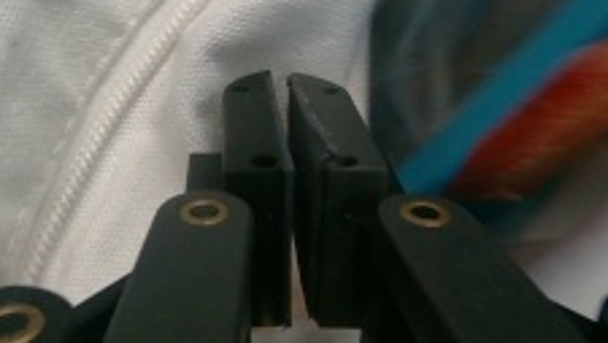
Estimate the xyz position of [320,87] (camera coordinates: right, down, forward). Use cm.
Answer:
(0.3, -1.6, 11.3)

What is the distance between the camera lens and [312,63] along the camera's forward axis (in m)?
0.132

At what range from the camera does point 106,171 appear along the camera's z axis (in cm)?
12.6

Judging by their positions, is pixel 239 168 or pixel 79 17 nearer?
pixel 239 168

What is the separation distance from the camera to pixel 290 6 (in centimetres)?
11.6

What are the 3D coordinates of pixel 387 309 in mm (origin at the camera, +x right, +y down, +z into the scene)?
(11, 19, 83)

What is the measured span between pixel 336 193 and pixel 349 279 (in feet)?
0.047

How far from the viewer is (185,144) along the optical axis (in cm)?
12.7

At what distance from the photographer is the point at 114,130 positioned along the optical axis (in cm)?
12.3

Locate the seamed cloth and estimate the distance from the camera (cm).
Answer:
[114, 17], 11.7 cm

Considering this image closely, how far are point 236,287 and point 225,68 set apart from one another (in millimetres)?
67

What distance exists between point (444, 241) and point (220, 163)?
3.8 centimetres

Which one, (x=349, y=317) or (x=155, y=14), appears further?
(x=155, y=14)

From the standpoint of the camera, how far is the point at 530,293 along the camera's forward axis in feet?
0.218

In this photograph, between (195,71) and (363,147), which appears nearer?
(363,147)

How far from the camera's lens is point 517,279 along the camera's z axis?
2.69 inches

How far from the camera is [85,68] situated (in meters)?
0.119

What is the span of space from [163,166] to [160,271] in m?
0.065
